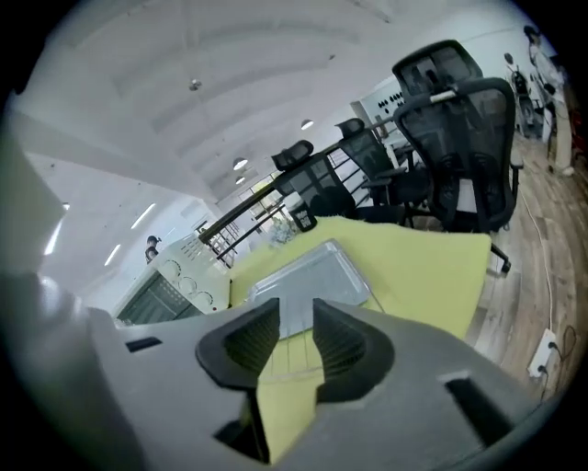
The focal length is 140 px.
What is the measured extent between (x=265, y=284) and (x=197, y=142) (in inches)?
170.12

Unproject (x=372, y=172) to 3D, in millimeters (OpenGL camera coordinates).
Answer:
(646, 507, -1030)

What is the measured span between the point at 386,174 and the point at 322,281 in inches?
35.28

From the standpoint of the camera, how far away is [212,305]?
0.35 m

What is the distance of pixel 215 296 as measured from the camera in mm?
365

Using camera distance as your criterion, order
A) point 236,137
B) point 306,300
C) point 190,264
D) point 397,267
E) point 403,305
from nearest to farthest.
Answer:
point 403,305 → point 397,267 → point 306,300 → point 190,264 → point 236,137

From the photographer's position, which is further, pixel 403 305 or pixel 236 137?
pixel 236 137

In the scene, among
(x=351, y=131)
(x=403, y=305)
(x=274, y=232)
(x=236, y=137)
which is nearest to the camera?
(x=403, y=305)

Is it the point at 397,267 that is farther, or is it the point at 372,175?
the point at 372,175

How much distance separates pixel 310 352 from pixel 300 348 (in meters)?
0.02

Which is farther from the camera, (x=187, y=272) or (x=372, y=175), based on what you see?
(x=372, y=175)

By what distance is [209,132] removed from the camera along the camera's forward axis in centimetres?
281.3

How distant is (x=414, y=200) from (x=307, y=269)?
3.261 feet

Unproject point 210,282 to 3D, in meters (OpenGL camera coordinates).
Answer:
(-0.278, -0.164, -0.398)

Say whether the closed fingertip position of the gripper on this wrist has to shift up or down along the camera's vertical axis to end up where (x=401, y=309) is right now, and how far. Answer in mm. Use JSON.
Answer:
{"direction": "down", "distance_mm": 60}

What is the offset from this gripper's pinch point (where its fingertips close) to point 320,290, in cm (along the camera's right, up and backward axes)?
(5.9, -7.0, -17.5)

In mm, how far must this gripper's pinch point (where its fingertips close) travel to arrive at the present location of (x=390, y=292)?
188

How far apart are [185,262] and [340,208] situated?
3.287 feet

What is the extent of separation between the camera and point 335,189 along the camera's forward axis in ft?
3.39

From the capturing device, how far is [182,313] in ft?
1.10

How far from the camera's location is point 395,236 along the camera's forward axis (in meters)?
0.28

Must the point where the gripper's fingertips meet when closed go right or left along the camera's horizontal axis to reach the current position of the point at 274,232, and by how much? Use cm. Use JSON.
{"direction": "left", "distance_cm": 8.3}

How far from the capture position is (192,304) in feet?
1.08

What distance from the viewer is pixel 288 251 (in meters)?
0.52

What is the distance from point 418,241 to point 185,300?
62.3 centimetres

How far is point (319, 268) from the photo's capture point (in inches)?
13.42

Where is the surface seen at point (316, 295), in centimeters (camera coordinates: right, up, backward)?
(4.3, -13.2, -27.4)
